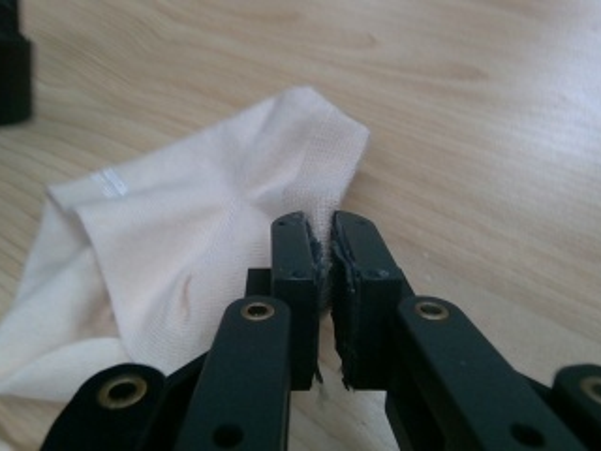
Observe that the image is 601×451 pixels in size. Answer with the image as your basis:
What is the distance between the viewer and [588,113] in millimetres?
161

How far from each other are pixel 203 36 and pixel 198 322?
0.153 metres

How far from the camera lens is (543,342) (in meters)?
0.116

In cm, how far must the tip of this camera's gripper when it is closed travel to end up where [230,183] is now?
3.9

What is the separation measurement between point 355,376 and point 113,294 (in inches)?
2.62

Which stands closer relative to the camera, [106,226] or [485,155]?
[106,226]

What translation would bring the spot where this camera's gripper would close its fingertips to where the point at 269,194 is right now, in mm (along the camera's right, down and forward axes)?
(-14, -16, 10)

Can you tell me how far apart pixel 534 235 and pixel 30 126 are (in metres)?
0.197

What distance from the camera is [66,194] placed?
0.140 m

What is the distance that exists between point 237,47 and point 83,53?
7.5cm

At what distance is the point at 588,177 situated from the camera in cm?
14.5

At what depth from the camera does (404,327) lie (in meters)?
0.069

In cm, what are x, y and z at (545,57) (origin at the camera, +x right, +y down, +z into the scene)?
(10.6, -7.3, 17.9)

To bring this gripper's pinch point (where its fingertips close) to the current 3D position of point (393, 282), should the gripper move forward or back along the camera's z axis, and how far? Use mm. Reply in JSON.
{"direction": "back", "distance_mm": 38}

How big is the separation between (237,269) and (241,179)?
3.4cm

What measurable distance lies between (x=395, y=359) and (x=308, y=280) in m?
0.021

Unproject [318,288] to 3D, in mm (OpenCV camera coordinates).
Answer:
(3, 12, 81)

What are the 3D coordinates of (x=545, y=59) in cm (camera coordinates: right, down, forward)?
(10.5, -7.2, 17.8)

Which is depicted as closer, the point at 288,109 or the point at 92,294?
the point at 92,294

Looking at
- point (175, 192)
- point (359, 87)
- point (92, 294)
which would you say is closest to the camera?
point (92, 294)

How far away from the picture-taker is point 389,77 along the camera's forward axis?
175mm

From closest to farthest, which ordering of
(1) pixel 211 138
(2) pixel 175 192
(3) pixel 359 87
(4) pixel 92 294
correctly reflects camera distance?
(4) pixel 92 294, (2) pixel 175 192, (1) pixel 211 138, (3) pixel 359 87

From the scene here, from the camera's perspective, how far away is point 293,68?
0.592 feet

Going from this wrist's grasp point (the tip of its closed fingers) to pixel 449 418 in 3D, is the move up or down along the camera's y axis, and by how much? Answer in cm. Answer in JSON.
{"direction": "down", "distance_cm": 1.8}

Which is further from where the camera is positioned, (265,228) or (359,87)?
(359,87)

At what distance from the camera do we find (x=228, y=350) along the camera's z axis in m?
0.061

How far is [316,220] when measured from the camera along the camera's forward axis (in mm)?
111
